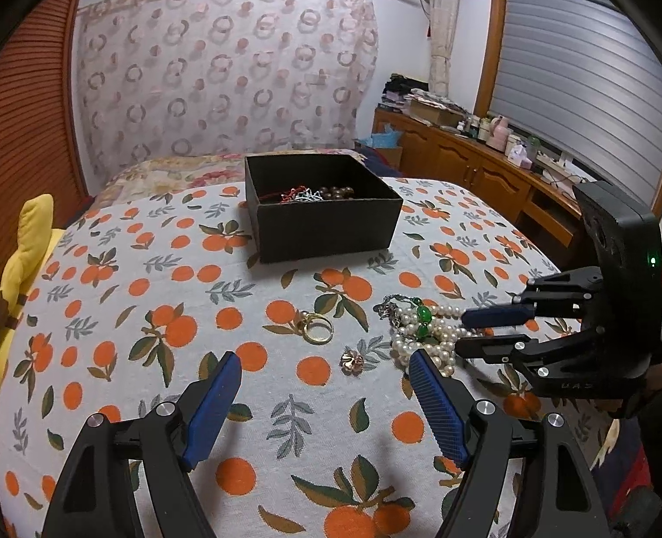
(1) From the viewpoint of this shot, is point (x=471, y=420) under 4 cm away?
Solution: no
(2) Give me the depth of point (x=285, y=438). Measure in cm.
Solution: 12.2 cm
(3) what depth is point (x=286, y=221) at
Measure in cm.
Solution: 20.4 cm
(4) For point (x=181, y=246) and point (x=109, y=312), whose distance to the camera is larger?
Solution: point (x=181, y=246)
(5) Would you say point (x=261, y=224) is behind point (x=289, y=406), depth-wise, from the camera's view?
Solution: yes
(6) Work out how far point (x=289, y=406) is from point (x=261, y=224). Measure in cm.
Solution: 13.1 cm
